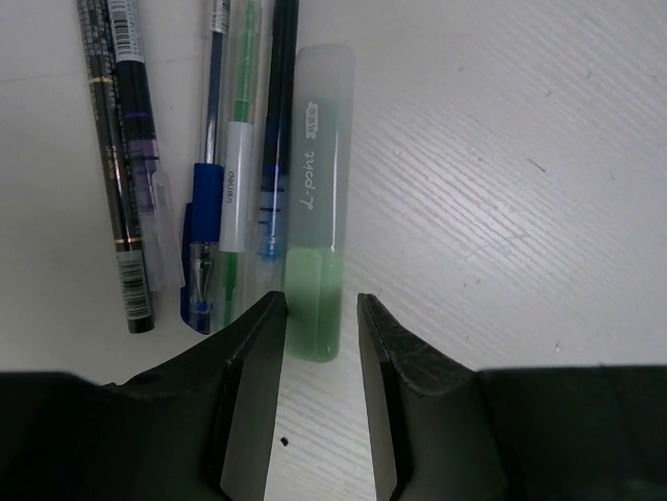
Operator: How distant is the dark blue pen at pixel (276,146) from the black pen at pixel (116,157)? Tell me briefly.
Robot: Around 5.9 centimeters, point to point.
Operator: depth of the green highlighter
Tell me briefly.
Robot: 15.3 centimeters.
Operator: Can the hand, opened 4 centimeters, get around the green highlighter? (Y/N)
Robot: Y
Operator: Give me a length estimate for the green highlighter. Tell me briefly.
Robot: Best guess, 12.3 centimeters.
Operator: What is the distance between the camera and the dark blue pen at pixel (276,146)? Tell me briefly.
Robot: Looks like 15.7 centimeters.
